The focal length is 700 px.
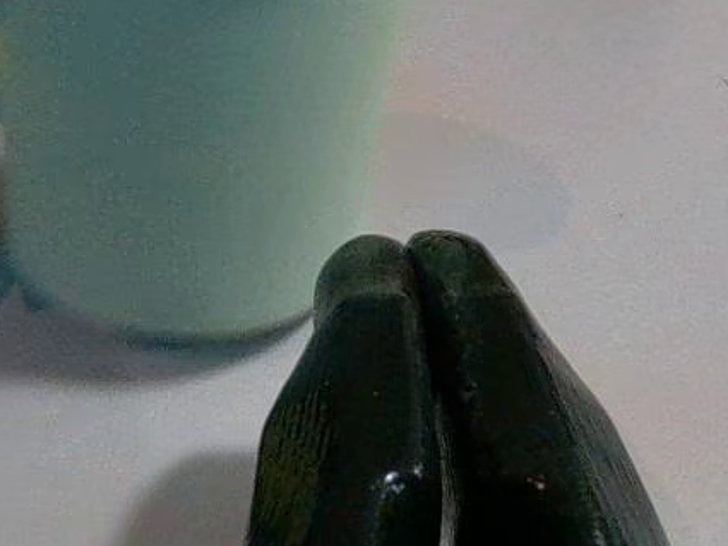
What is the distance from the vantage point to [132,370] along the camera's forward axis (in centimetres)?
14.1

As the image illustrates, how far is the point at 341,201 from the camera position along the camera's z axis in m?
0.150

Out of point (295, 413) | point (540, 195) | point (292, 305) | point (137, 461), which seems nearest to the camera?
point (295, 413)

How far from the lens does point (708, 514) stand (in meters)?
0.128

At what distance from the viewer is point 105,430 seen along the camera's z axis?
0.130 meters

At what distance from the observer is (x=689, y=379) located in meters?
0.152

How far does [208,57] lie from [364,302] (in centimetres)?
6.2

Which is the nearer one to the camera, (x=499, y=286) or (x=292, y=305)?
(x=499, y=286)

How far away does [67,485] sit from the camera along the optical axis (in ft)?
0.400

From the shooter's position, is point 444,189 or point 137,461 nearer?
point 137,461

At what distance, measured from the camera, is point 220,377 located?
0.140 m

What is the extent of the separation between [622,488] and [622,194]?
0.159 metres

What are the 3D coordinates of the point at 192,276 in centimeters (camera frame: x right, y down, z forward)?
(-3.5, 0.1, 14.0)

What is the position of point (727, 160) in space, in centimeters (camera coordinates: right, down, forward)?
(12.1, -3.8, 22.6)

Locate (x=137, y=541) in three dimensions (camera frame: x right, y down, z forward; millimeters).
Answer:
(-37, 44, 115)

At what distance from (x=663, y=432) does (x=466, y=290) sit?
3.37 inches

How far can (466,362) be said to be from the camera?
0.225 ft

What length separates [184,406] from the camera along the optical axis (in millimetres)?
134

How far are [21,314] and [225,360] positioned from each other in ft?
0.162

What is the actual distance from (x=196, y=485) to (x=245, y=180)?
0.056 m

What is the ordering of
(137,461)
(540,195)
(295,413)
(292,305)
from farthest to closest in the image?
1. (540,195)
2. (292,305)
3. (137,461)
4. (295,413)

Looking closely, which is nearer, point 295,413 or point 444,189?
point 295,413
